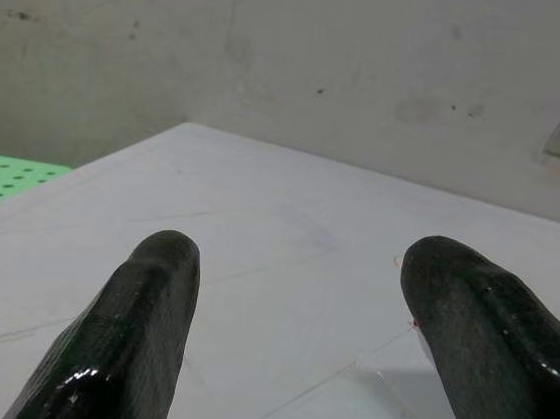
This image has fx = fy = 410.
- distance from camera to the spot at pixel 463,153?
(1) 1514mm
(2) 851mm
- 2
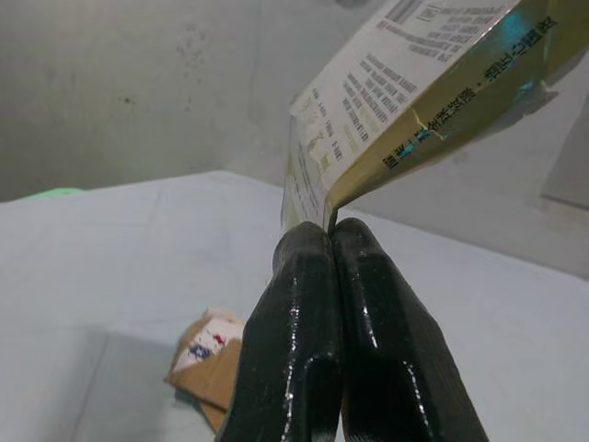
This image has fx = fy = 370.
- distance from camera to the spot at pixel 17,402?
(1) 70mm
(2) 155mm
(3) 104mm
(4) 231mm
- 4
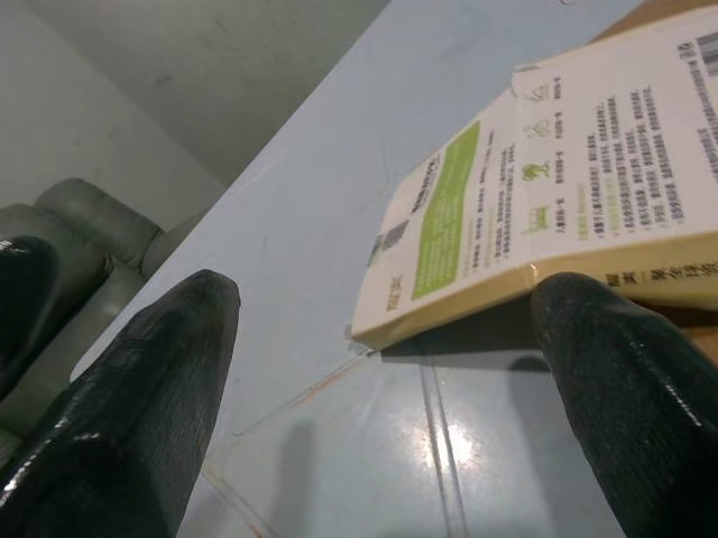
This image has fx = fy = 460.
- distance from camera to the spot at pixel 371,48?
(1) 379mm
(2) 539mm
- 2
